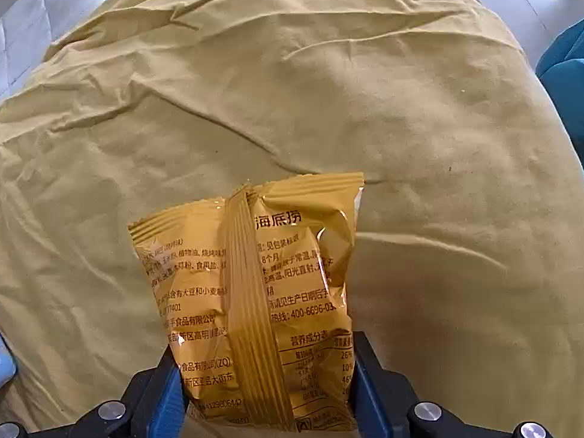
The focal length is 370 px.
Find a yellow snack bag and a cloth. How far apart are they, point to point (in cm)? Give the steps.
Yellow snack bag: at (246, 272), depth ~ 9.8 cm
Cloth: at (312, 45), depth ~ 13.6 cm
Offset across the image ~ 9.3 cm
Depth offset = 13.6 - 9.8 = 3.8 cm
Distance = sqrt(offset across the image**2 + depth offset**2) = sqrt(9.3**2 + 3.8**2) = 10.0 cm
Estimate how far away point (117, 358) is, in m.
0.17
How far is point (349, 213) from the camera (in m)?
0.10
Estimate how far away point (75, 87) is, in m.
0.17
